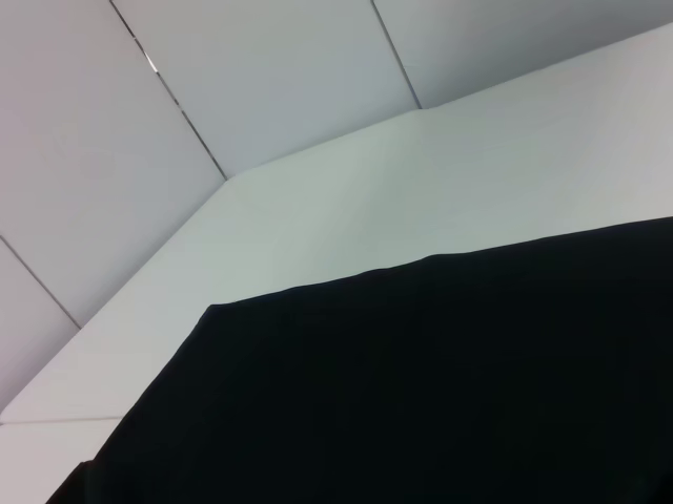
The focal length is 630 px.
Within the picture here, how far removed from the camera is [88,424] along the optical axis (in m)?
0.64

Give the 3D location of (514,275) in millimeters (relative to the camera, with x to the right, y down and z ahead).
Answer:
(131, 17, 486)

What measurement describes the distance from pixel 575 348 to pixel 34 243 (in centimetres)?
74.2

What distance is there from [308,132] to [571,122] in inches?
18.65

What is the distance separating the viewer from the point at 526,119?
72.7 cm

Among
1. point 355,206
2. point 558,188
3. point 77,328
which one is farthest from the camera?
point 77,328

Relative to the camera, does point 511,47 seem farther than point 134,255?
No

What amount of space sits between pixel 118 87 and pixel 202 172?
0.20 m

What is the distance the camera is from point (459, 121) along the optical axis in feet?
2.71

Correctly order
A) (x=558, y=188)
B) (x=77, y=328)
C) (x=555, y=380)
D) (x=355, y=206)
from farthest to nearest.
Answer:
(x=77, y=328) > (x=355, y=206) > (x=558, y=188) > (x=555, y=380)

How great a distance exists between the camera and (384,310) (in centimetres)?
53.7

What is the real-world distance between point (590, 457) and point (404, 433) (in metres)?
0.12

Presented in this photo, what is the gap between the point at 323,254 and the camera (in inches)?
27.30

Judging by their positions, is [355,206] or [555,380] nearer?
[555,380]

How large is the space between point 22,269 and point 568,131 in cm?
70.1

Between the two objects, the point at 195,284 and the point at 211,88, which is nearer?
the point at 195,284

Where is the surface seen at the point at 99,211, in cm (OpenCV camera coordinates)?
(-36.2, -6.3, 95.5)

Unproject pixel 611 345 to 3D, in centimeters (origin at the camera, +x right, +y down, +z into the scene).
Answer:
(16.0, 5.5, 38.2)

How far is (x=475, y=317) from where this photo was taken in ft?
1.53

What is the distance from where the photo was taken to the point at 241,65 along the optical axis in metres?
0.99

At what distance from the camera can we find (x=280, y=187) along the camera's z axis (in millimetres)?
967

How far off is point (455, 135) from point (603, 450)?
525 millimetres

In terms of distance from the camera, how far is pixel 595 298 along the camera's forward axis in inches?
16.65
